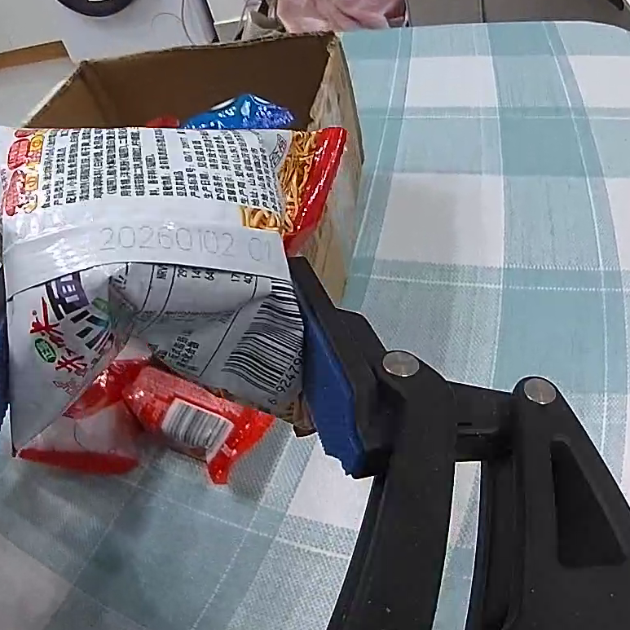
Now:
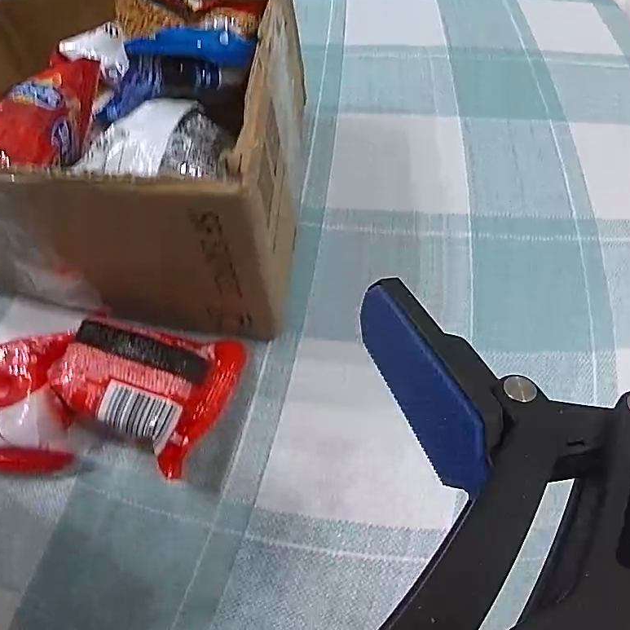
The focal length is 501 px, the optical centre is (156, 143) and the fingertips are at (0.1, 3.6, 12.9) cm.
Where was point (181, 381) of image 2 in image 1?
[235, 401]
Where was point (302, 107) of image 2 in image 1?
[359, 167]
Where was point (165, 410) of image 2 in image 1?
[219, 425]
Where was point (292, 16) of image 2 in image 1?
[348, 87]
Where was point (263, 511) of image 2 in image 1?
[294, 518]
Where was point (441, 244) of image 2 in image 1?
[474, 294]
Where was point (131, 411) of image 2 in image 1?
[190, 424]
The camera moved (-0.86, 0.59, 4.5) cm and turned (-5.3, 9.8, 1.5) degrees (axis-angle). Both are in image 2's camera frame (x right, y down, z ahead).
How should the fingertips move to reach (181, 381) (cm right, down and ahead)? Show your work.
In image 1: (235, 401)
Lens distortion: too large to triangulate
Depth by eye ≈ 20.7 cm
Right of the camera ≈ 1.2 cm
Down from the camera ≈ 10.7 cm
From the fingertips = (right, down, depth) - fingertips = (1.2, 10.7, 20.7) - (0.1, 3.6, 12.9) = (1.1, 7.1, 7.8) cm
Would closing now pinch that exact spot? no
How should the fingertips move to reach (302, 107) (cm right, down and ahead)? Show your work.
In image 1: (359, 167)
Lens distortion: too large to triangulate
Depth by eye ≈ 32.9 cm
Right of the camera ≈ 9.9 cm
Down from the camera ≈ -2.5 cm
From the fingertips = (right, down, depth) - fingertips = (9.9, -2.5, 32.9) - (0.1, 3.6, 12.9) = (9.8, -6.1, 20.0) cm
Would closing now pinch that exact spot? no
